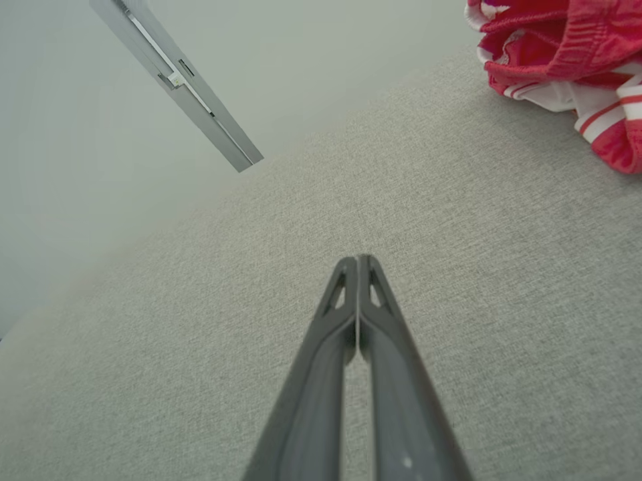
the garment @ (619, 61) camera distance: 5.3 in
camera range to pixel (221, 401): 7.9 in
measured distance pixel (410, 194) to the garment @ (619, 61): 5.0 in
